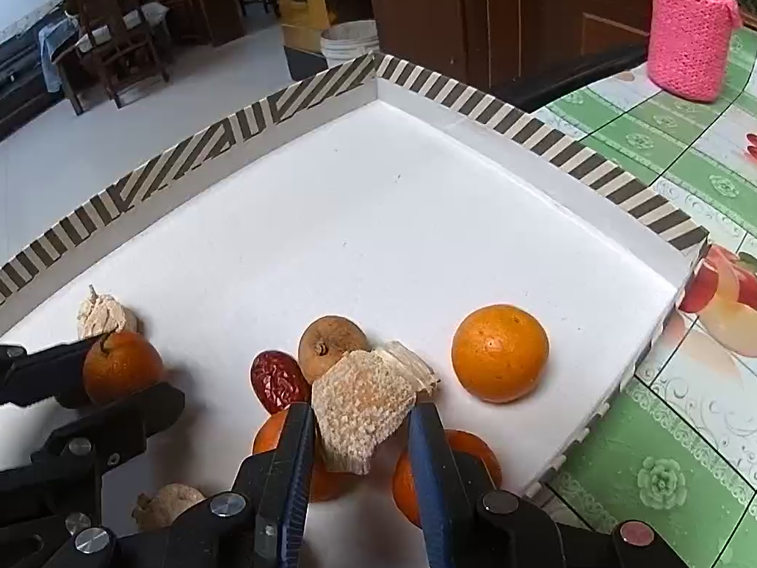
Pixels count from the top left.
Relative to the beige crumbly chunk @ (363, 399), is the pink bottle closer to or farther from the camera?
farther
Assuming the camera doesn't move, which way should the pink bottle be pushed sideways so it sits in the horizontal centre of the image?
left
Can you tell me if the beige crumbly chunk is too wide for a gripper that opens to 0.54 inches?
Yes.
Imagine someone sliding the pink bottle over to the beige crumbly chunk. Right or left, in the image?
left
